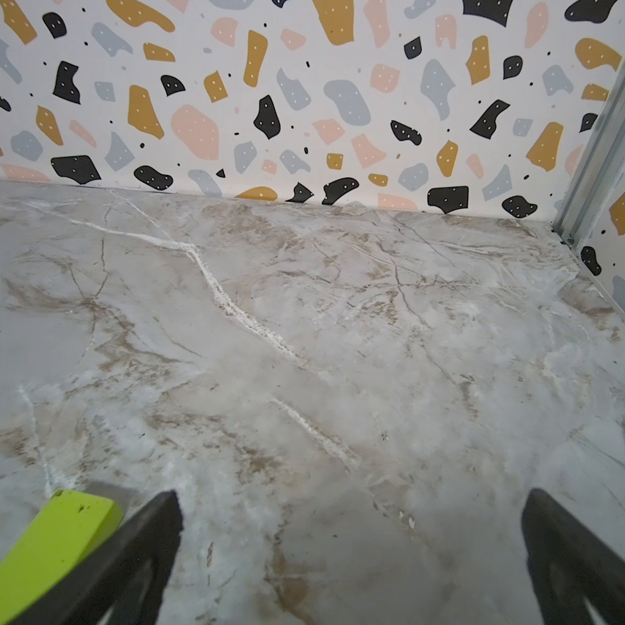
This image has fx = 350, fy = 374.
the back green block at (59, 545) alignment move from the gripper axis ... left by 13 centimetres, down by 7 centimetres
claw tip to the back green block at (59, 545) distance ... 15 centimetres
